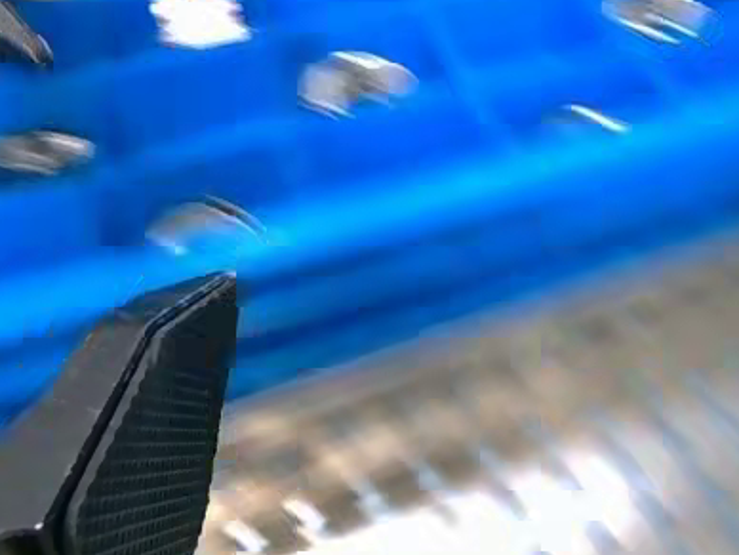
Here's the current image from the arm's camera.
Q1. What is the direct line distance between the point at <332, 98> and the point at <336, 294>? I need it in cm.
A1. 8.1

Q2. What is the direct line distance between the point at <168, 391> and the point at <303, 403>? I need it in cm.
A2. 11.2

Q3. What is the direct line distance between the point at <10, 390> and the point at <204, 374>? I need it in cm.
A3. 8.6

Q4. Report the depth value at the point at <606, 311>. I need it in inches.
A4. 7.7

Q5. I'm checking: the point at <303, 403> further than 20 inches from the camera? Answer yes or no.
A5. No.

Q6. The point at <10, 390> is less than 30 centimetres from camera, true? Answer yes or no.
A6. Yes.

